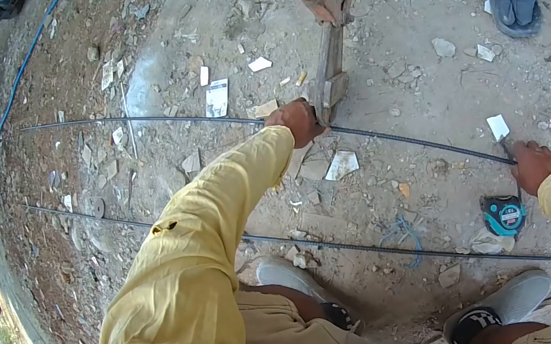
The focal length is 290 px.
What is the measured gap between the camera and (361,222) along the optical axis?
550mm

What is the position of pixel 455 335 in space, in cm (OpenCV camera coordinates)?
(33.8, 32.3, 41.6)

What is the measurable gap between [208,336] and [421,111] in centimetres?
51.2

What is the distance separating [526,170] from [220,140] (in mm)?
624

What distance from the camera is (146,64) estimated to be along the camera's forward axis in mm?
747

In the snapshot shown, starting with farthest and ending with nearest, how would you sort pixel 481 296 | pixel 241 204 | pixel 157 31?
pixel 157 31 > pixel 481 296 > pixel 241 204

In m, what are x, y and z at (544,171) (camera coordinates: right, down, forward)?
(0.403, -0.015, 0.300)

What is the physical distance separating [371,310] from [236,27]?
0.74 metres

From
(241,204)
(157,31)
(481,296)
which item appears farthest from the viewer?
(157,31)

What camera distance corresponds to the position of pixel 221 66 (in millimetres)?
662

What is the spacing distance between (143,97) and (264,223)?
0.51m

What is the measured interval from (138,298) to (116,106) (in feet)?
2.77

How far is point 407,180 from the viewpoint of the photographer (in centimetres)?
51.3

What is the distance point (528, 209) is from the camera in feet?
1.33

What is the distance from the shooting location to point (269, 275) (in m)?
0.59

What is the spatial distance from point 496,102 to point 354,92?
0.942 ft

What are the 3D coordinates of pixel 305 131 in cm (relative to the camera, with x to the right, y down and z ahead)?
(4.8, -6.5, 46.7)

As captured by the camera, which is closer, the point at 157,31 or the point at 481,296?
the point at 481,296

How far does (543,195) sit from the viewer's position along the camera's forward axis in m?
0.28

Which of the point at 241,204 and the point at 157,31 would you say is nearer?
the point at 241,204

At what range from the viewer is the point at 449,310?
0.49 meters

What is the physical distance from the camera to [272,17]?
2.000 feet
